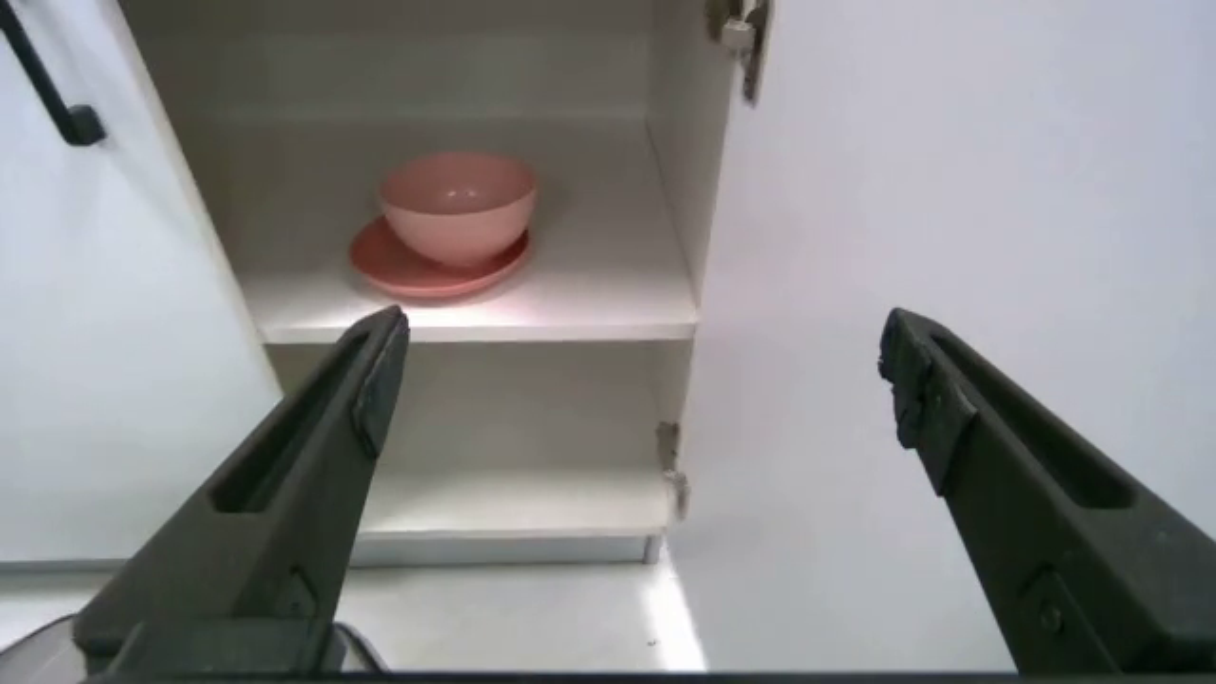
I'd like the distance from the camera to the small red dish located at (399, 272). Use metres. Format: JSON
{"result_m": 0.536}
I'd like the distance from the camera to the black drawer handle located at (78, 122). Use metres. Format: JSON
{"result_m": 0.355}
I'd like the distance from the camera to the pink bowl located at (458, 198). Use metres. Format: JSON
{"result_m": 0.606}
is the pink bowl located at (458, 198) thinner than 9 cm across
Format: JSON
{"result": false}
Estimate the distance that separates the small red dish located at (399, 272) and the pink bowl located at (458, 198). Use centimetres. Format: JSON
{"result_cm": 11.2}
